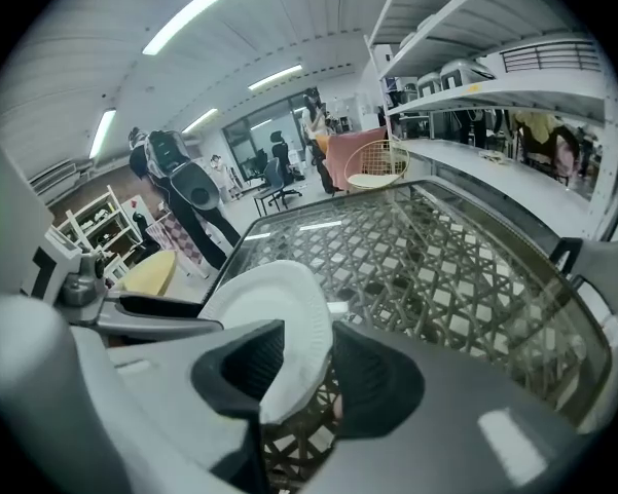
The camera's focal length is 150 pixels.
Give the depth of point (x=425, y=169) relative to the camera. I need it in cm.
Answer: It's roughly 181.3 cm from the lens.
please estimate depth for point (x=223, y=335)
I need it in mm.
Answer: That's 71 mm.
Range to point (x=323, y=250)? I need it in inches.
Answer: 12.1 in from the camera.
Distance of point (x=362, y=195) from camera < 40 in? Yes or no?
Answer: yes
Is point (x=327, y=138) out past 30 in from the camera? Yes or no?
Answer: yes
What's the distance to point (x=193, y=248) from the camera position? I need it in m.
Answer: Point (x=193, y=248) sits about 1.382 m away.
